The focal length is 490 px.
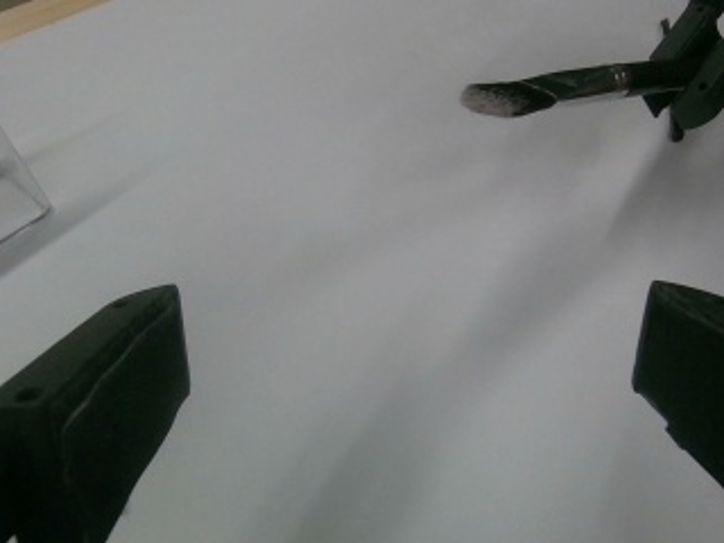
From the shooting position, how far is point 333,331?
0.20 m

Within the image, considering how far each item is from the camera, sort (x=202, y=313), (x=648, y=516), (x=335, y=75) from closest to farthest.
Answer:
(x=648, y=516)
(x=202, y=313)
(x=335, y=75)

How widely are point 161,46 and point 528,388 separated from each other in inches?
12.79

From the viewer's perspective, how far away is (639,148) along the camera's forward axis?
0.28 metres

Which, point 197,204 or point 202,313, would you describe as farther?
point 197,204

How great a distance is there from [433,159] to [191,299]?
0.478 ft

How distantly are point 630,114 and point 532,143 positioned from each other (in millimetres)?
73

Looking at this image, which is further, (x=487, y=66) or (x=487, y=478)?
(x=487, y=66)

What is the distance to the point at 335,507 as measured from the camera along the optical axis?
15.8cm

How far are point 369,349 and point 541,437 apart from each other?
7.0 cm

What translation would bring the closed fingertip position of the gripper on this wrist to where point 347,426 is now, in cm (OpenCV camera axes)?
(-1.5, 4.8, 6.1)

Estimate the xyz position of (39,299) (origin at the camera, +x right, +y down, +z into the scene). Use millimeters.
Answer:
(-137, 12, 207)

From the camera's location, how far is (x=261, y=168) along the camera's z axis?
0.26 meters

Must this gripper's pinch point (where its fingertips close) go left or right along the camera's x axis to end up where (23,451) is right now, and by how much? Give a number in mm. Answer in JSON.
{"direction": "left", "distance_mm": 50}

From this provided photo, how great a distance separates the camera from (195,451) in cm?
16.8

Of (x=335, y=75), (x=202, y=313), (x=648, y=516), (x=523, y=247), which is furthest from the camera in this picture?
(x=335, y=75)

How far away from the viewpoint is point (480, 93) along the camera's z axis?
0.473 feet

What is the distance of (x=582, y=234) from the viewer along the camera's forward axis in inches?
9.25

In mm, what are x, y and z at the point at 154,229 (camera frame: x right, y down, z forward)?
(-98, -20, 233)

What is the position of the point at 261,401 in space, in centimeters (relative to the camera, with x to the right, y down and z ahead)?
(-3.7, 4.8, 18.0)

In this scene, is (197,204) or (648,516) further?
(197,204)

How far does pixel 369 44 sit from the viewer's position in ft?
1.14

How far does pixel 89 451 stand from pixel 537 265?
198mm

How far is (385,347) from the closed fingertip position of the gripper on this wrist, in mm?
85

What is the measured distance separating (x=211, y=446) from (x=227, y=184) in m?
0.14

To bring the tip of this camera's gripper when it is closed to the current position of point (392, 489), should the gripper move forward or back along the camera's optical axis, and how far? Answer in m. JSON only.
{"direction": "forward", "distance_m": 0.048}

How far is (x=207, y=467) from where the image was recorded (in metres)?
0.17
